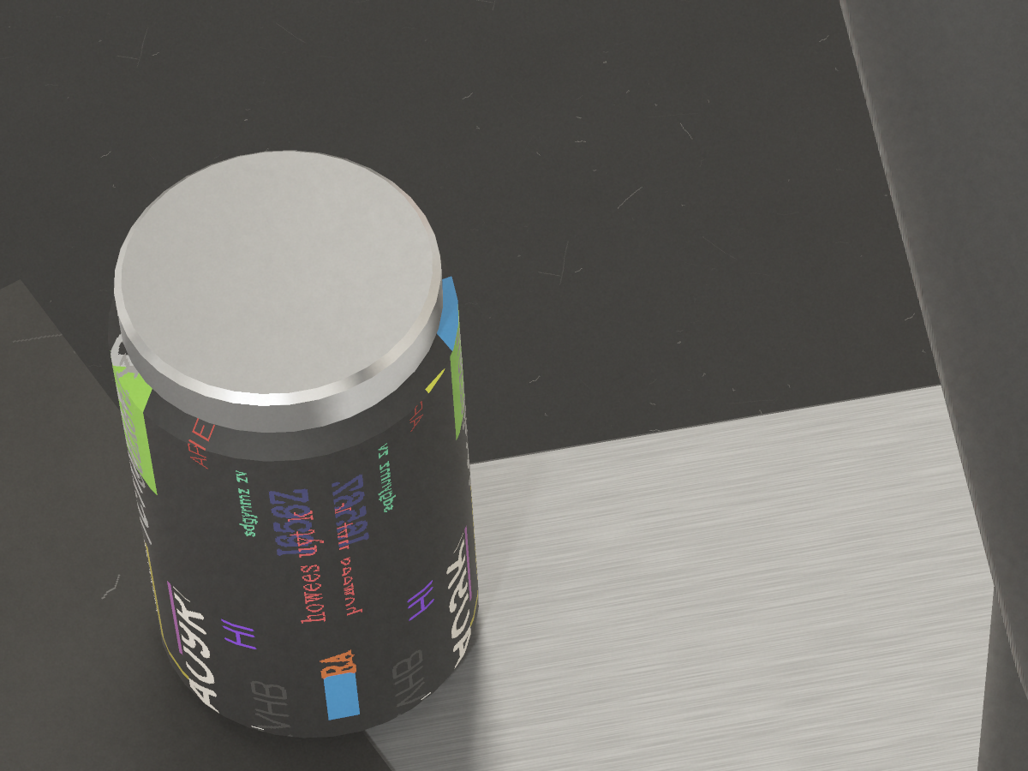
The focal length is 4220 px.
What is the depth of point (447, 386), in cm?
105.9
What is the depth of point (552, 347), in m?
2.409
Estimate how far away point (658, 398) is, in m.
2.384
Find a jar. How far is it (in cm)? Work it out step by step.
Position in the image: (297, 441)
Edge pixels: (131, 473), (465, 413)
Size in pixels = √((465 - 131)² + (473 - 413)²) = 339 px
Physical size ≈ 8.7 cm
Depth = focal length × physical size / size in pixels = 4220 × 8.7 / 339 = 108.3 cm
